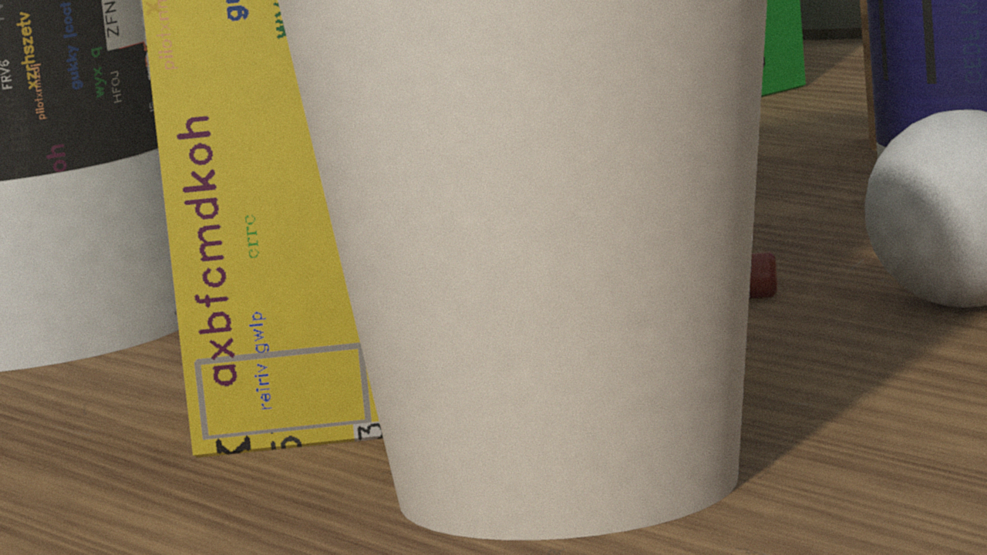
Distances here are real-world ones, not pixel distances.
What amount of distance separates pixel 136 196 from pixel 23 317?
3.6 centimetres

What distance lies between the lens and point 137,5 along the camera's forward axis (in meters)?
0.714

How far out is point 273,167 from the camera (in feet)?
2.007

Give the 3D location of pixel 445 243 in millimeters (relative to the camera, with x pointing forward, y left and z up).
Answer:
(537, 8, 5)

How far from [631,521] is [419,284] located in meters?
0.052

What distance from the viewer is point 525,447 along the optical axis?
0.546m

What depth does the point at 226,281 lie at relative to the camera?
61.5 cm

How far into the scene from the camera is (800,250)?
0.753 metres

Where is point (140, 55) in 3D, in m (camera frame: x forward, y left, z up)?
(0.716, 0.075, 0.047)

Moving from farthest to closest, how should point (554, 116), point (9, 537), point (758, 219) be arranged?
1. point (758, 219)
2. point (9, 537)
3. point (554, 116)

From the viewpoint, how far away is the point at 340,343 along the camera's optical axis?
0.619 meters

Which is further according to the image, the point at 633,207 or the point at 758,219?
the point at 758,219

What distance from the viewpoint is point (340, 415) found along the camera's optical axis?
2.040 feet

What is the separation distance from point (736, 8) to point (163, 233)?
218 millimetres

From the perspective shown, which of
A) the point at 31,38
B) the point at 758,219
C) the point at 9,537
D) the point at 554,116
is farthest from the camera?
the point at 758,219

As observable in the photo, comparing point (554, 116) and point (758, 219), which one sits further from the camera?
point (758, 219)

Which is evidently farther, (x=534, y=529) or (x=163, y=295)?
(x=163, y=295)

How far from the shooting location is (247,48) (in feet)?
1.992

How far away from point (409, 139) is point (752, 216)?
0.064 m

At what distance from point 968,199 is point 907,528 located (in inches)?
5.45

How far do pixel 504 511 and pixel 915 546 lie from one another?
6.8 cm

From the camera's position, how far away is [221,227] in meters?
0.613

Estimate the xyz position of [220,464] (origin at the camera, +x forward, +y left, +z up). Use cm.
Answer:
(61.7, 5.0, -3.4)
